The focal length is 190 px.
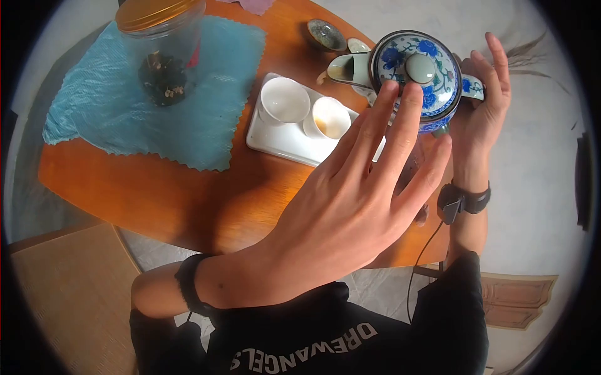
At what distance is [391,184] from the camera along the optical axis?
109 millimetres

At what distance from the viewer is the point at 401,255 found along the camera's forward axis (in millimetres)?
390

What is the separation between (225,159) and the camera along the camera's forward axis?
0.235m

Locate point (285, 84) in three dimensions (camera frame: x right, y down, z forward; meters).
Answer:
(-0.013, -0.121, 0.216)

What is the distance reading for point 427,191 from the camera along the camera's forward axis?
0.357 feet

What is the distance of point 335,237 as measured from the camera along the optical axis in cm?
12.0

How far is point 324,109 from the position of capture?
0.234 metres

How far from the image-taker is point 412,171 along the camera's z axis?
1.303ft

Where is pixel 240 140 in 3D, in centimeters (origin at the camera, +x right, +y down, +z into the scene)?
(-7.3, -5.4, 24.5)

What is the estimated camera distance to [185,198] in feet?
0.697

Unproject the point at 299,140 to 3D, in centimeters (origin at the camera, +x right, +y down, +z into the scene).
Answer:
(0.6, -6.1, 28.0)

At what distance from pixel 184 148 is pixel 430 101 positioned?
0.872 feet

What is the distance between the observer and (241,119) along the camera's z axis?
247mm
